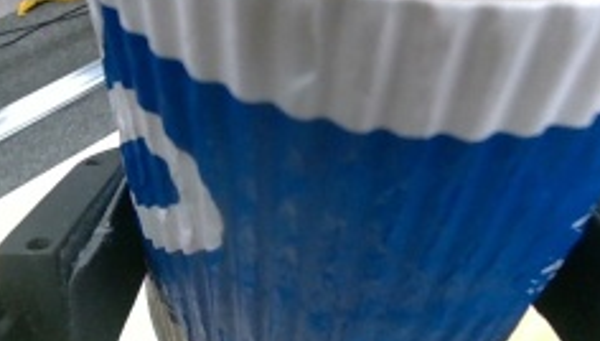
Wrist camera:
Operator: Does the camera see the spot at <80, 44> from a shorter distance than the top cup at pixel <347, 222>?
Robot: No.
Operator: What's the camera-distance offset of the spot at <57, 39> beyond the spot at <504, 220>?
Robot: The spot at <57, 39> is 59.1 inches farther back.
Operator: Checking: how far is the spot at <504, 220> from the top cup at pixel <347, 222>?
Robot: Roughly 0.6 inches.
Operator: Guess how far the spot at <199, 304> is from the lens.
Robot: Approximately 2.7 inches.
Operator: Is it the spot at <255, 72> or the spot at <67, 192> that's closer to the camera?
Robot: The spot at <255, 72> is nearer.
